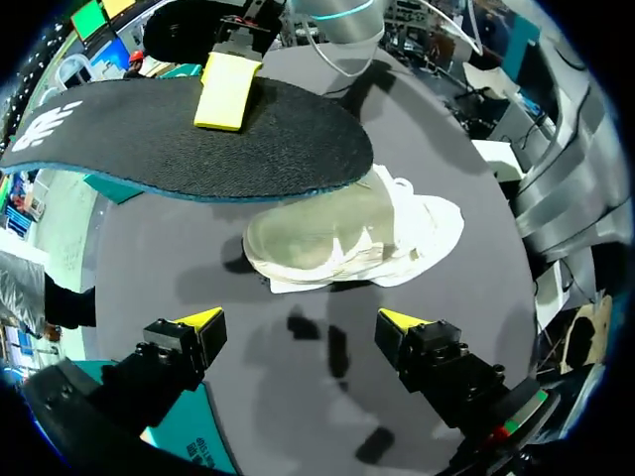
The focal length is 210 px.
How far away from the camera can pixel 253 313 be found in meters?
0.272

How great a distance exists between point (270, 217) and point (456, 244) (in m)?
0.282

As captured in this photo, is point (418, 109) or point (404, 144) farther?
point (418, 109)

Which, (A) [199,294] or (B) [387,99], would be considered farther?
(B) [387,99]

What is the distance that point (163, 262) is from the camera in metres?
0.311

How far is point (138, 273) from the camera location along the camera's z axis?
308 mm

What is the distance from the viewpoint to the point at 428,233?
0.203 meters

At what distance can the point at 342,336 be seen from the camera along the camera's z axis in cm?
25.2

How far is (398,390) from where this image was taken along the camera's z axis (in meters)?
0.216

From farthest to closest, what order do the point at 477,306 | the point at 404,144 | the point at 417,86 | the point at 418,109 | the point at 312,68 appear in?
the point at 312,68 > the point at 417,86 > the point at 418,109 > the point at 404,144 > the point at 477,306

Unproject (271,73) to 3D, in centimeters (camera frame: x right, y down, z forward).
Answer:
(-12.1, -50.4, 49.5)

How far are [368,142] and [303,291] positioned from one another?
0.683 feet

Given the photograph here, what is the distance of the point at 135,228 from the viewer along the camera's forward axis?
1.129 feet

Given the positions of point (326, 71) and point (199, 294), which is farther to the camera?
point (326, 71)

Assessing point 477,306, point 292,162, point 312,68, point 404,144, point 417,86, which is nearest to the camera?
point 292,162

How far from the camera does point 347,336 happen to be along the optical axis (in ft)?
0.824

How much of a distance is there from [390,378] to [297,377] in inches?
5.02

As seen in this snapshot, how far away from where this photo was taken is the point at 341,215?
22.3 cm

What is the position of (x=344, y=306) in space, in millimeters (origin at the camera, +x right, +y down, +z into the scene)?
(45, 92, 265)

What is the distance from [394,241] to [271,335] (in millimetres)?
199

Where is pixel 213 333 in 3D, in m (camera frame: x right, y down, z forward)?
(-0.045, 0.045, 0.082)

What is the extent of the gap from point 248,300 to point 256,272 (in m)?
0.043

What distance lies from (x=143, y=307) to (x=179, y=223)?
180mm
